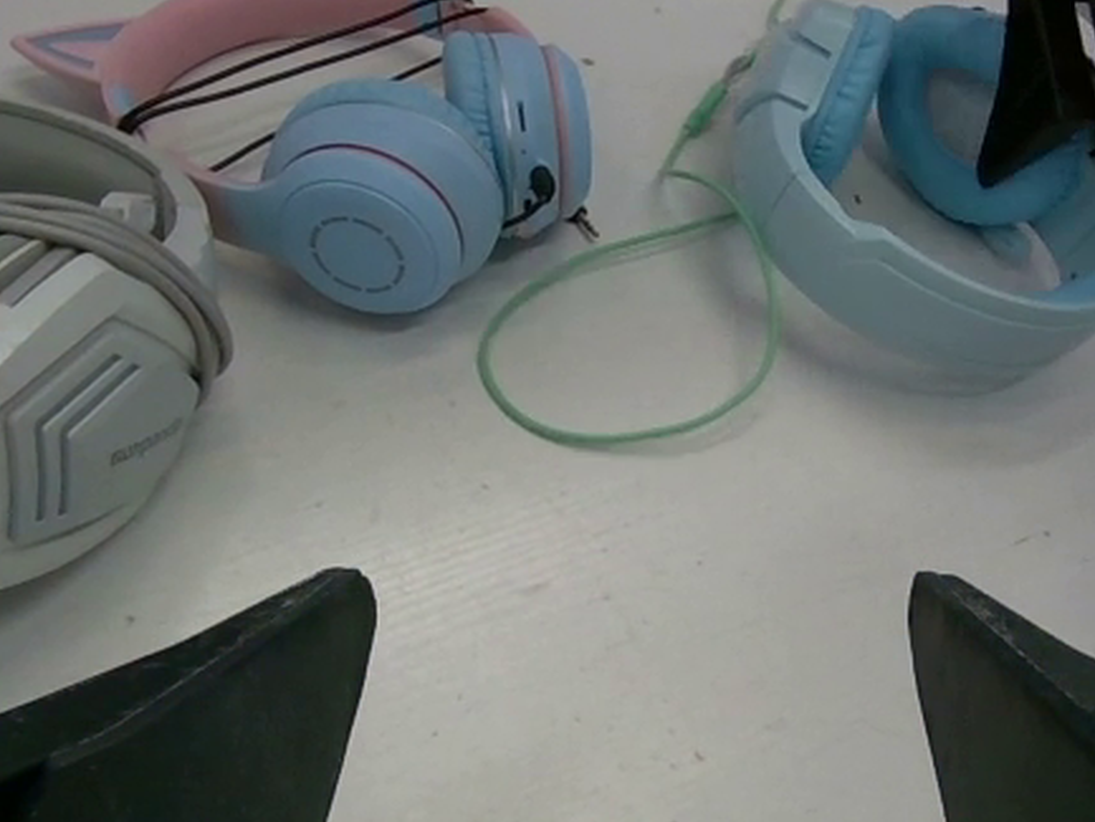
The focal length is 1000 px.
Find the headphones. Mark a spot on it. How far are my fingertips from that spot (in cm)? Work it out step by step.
Where the fingertips would meet: at (635, 594), depth ≈ 14.9 cm
Headphones: at (838, 56), depth ≈ 42.9 cm
Forward = object depth − fingertip depth = 42.9 − 14.9 = 28.0 cm
Right of the fingertips ≈ 7.8 cm
Down from the fingertips ≈ -20.1 cm
Distance = √(forward² + right² + down²) = √(28.0² + 7.8² + (-20.1)²) = 35.3 cm
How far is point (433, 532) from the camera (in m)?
0.344
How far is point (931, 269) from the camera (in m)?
0.386
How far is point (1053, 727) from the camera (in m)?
0.092
